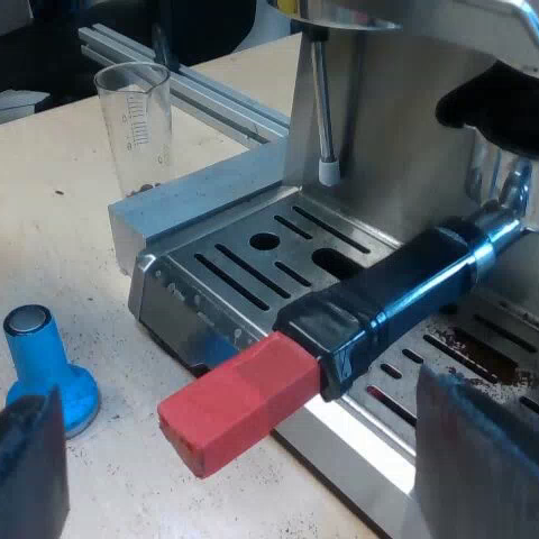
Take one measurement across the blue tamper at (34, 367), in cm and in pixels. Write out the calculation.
Real size ≈ 7.4 cm
Edges: (4, 321), (78, 433)
Size in the image = √((78 - 4)² + (433 - 321)²) = 134 px
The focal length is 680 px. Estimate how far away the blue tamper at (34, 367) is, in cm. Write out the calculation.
Distance from the camera = focal length × real size / size in the image = 680 × 7.4 / 134 = 37.6 cm
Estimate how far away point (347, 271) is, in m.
0.405
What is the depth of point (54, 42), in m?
1.093
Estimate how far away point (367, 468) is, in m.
0.304
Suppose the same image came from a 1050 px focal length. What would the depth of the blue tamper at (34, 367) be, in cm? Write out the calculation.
Distance from the camera = focal length × real size / size in the image = 1050 × 7.4 / 134 = 58.0 cm
